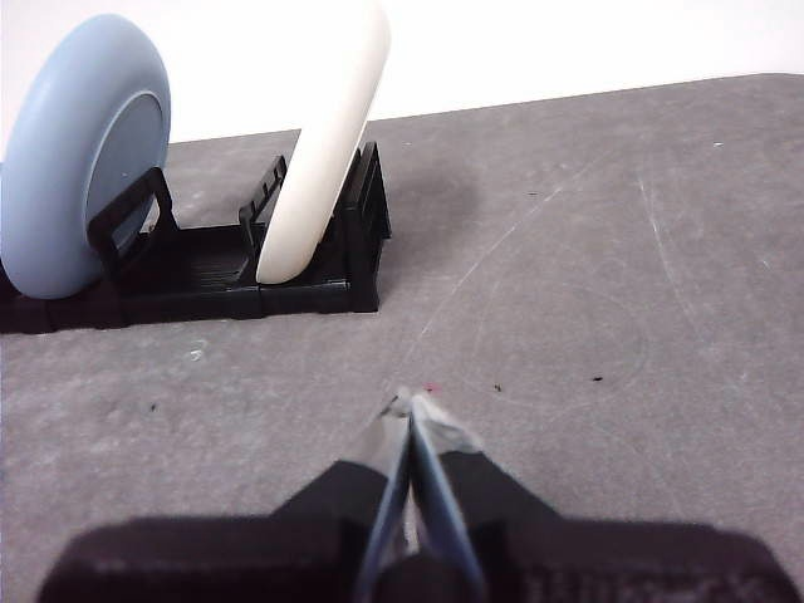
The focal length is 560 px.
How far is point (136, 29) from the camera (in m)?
0.363
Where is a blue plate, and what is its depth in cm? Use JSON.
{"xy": [93, 122], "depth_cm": 32.2}
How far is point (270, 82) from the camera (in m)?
0.723
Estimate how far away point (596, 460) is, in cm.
25.9
